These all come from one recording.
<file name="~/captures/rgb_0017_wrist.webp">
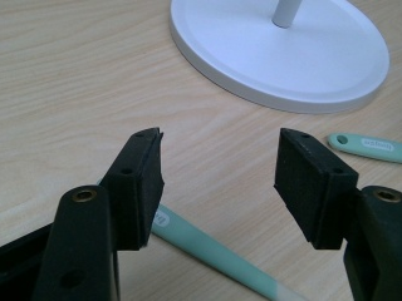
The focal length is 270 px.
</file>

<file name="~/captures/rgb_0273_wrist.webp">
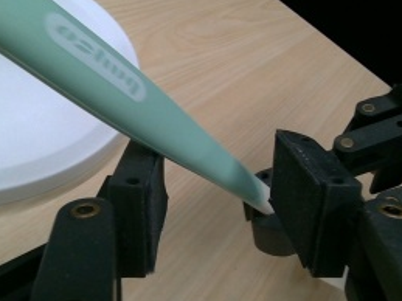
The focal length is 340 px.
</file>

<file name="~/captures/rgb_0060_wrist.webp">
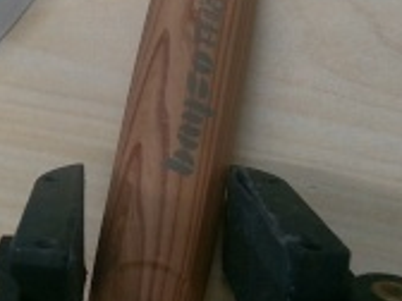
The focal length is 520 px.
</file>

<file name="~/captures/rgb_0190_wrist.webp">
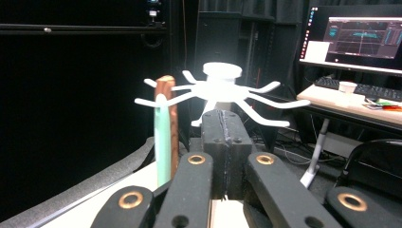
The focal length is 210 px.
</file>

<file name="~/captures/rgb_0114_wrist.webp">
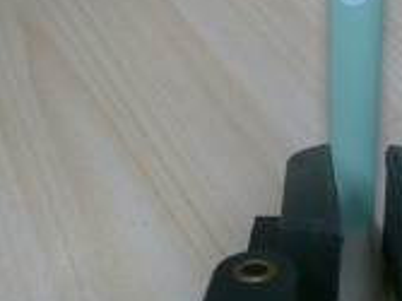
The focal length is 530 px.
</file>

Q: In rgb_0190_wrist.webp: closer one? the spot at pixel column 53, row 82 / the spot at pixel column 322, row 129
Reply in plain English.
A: Of the spot at pixel column 53, row 82 and the spot at pixel column 322, row 129, nearest the camera position is the spot at pixel column 53, row 82.
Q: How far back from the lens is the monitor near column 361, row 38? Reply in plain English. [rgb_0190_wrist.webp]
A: The monitor near column 361, row 38 is at a depth of 120.3 centimeters.
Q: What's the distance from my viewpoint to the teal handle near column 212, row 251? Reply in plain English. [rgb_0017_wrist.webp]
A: As far as I can tell, the teal handle near column 212, row 251 is 13.8 centimeters from the camera.
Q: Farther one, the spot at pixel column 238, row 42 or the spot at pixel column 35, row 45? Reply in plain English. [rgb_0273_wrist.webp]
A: Ranking the spot at pixel column 238, row 42 and the spot at pixel column 35, row 45 by depth, the farther comes out as the spot at pixel column 238, row 42.
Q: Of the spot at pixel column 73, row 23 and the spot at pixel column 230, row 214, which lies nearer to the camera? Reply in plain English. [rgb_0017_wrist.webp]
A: Of the spot at pixel column 73, row 23 and the spot at pixel column 230, row 214, nearest the camera position is the spot at pixel column 230, row 214.
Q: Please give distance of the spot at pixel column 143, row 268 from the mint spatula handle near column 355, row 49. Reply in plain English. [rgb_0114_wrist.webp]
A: The actual distance between the spot at pixel column 143, row 268 and the mint spatula handle near column 355, row 49 is close to 7.0 centimeters.
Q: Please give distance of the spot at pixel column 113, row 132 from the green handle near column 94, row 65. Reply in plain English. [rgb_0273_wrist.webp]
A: distance from the spot at pixel column 113, row 132 to the green handle near column 94, row 65 is roughly 12.9 centimeters
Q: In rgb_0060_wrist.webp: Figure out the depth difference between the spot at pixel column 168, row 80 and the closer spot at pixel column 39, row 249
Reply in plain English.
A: Relative to the spot at pixel column 39, row 249, the spot at pixel column 168, row 80 is further back by 3.3 centimeters.
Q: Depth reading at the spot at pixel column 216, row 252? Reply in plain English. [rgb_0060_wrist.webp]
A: The z-distance from the camera to the spot at pixel column 216, row 252 is 9.8 centimeters.
